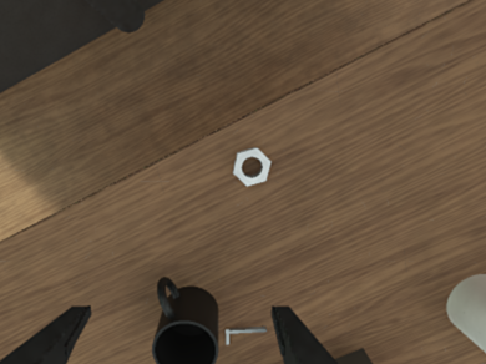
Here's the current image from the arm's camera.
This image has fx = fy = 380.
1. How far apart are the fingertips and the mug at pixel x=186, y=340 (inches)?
The gap is 13.7 in.
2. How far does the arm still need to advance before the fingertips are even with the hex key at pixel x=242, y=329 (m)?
0.283 m in the pointing direction.
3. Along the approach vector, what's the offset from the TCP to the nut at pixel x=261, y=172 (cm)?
Still 28.2 cm.
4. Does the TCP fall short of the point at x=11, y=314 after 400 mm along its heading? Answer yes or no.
No
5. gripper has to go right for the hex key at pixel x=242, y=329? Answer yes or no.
Yes
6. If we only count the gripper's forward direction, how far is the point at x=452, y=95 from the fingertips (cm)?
30.5 cm from the fingertips.
